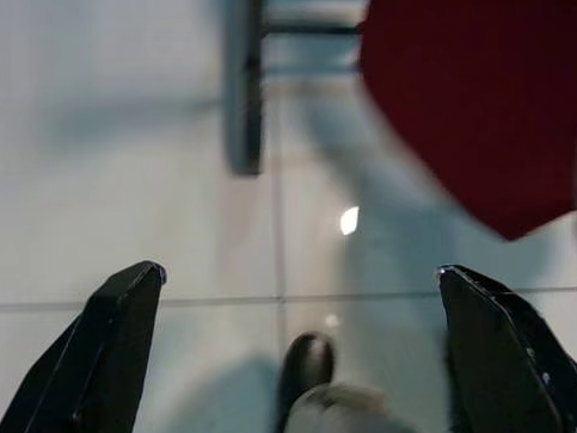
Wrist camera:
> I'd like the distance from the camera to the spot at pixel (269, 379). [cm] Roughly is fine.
roughly 63 cm
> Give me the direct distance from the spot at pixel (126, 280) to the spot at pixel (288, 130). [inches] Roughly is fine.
roughly 23 in
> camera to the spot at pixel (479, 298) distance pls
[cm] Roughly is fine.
roughly 10 cm
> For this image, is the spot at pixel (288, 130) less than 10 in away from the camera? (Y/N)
N
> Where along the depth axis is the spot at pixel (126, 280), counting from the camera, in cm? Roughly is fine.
roughly 9 cm
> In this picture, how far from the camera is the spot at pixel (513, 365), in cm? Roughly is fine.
roughly 8 cm
